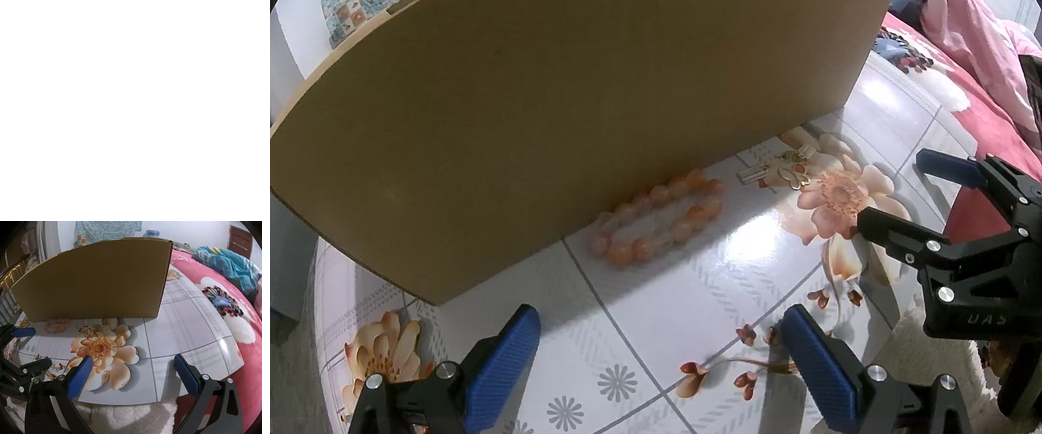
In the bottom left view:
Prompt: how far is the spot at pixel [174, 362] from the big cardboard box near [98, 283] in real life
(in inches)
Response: 5.0 inches

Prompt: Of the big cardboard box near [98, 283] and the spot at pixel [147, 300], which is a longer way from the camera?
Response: the spot at pixel [147, 300]

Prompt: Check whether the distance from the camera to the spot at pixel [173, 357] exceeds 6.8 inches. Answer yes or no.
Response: no

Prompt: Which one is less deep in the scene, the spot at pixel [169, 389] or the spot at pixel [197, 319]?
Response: the spot at pixel [169, 389]

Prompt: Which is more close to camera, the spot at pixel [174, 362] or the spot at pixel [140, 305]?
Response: the spot at pixel [174, 362]

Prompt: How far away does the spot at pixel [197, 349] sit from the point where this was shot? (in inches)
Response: 4.4 inches

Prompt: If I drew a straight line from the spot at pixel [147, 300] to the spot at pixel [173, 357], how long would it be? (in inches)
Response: 3.1 inches

